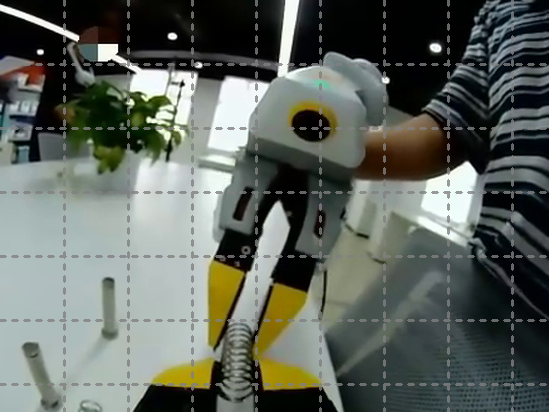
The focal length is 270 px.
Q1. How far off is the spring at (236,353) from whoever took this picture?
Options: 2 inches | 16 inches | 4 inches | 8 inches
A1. 4 inches

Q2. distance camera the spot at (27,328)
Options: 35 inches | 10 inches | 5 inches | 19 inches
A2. 5 inches

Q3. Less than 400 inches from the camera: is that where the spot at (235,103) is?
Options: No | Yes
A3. Yes

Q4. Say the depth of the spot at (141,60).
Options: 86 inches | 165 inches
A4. 165 inches

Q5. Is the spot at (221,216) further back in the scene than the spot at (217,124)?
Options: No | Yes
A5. No

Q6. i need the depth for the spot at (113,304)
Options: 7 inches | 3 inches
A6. 7 inches

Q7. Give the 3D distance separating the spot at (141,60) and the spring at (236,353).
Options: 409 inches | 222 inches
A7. 222 inches

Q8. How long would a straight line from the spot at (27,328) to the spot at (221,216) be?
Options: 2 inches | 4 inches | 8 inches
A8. 8 inches

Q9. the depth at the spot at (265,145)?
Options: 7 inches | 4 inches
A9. 7 inches

